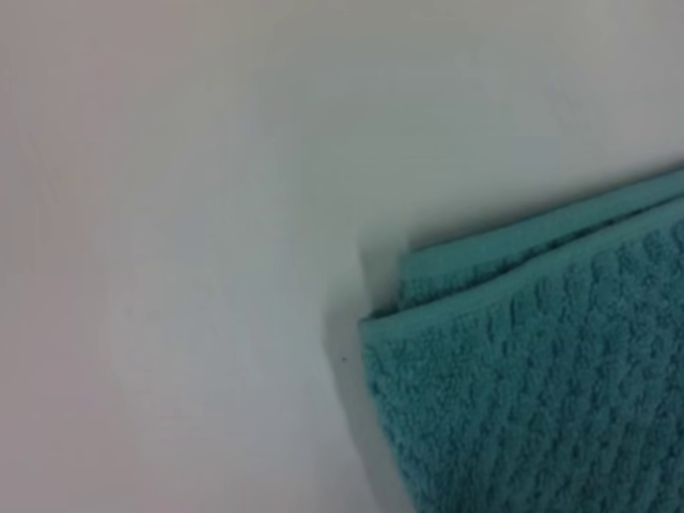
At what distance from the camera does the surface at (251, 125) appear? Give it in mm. 156 mm
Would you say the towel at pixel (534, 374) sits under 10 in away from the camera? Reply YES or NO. YES
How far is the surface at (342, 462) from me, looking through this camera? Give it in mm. 164 mm
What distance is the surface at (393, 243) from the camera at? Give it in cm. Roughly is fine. 16 cm
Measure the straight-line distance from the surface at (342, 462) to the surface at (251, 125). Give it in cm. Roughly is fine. 9 cm
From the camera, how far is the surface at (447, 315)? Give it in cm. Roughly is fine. 15 cm
